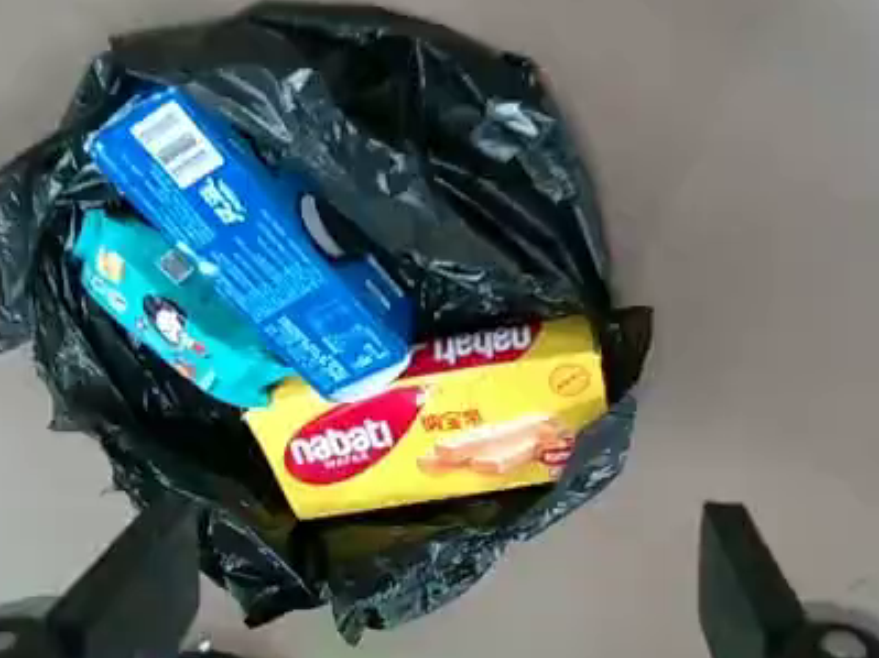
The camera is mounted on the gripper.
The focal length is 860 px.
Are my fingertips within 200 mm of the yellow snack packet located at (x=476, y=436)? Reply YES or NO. NO
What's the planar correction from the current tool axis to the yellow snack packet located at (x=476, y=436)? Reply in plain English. The gripper should go 10 mm left and 104 mm down.
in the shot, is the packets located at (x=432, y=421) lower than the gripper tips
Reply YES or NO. NO.
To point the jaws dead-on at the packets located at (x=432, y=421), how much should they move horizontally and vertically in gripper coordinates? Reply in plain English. In the end effector's frame, pointing the fingers straight at the packets located at (x=432, y=421) calls for a shift of 35 mm left and 94 mm down.
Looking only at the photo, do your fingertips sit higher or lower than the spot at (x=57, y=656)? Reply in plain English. The fingertips are higher in the photo.
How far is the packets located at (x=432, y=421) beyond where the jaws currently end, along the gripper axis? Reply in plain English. That'd be 319 mm.
